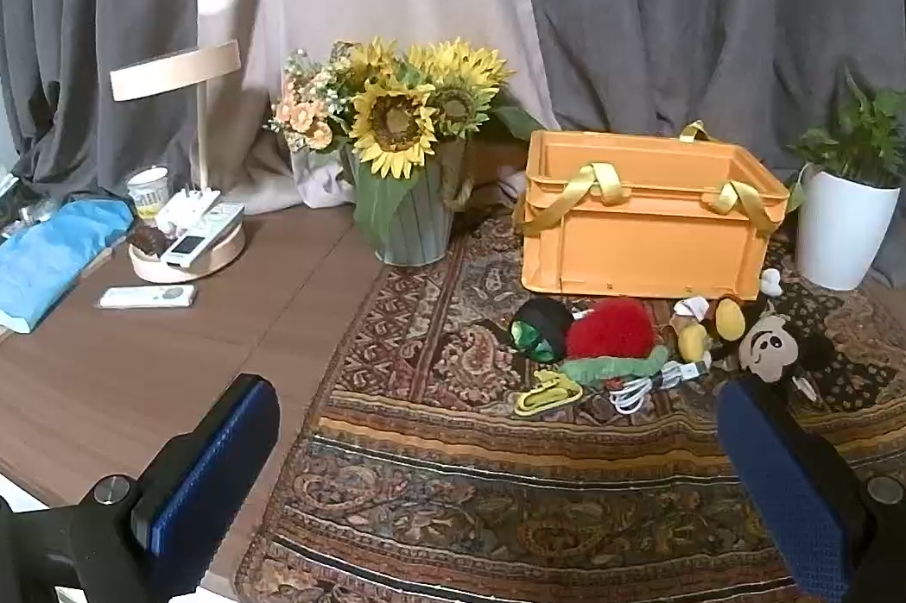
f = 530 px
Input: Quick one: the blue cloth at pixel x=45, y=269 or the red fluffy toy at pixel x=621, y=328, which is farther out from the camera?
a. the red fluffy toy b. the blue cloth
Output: b
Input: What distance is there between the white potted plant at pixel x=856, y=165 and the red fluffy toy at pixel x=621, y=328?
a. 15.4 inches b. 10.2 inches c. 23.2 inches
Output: a
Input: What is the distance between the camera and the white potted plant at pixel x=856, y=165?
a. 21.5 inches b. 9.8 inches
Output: a
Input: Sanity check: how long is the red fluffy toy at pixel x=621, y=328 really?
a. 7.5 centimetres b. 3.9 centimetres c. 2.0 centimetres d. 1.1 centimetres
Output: a
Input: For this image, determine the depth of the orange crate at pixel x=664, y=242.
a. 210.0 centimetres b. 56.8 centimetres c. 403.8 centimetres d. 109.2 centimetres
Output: b
